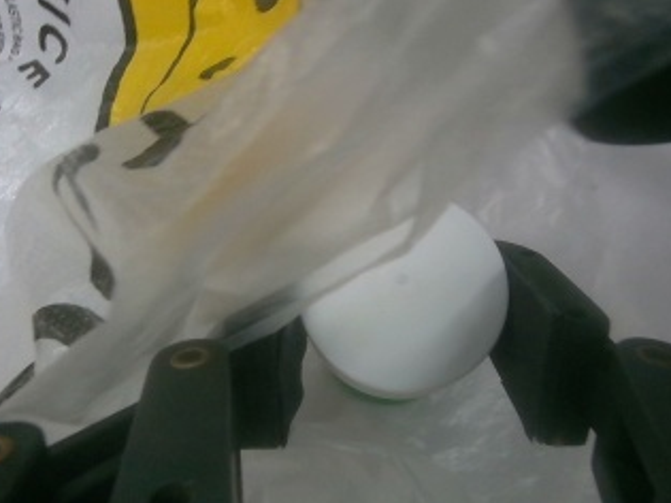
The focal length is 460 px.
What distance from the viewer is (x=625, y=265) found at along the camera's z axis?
0.16 meters

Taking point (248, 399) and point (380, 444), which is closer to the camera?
point (248, 399)

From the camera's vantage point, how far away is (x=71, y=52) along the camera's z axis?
6.96 inches

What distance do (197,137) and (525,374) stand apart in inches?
4.80

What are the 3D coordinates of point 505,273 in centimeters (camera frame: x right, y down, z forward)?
(2.8, 0.4, 7.4)

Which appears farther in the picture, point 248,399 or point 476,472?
point 476,472

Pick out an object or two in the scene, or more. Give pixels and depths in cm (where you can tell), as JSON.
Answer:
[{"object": "white ball", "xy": [410, 318], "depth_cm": 7.0}, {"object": "plastic bag", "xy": [252, 175]}]

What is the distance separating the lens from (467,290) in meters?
0.07

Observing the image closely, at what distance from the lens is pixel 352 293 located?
7.3 cm

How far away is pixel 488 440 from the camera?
124mm

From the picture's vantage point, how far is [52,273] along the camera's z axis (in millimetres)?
121

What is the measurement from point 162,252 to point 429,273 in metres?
0.08

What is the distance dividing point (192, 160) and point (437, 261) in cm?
9.7

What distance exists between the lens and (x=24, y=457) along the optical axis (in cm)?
5.5

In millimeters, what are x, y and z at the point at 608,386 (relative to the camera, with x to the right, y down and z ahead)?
(39, 20, 65)

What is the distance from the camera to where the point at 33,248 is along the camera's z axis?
0.13 metres

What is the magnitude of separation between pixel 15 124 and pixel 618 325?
21.4 cm

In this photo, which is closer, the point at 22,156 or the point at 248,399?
the point at 248,399
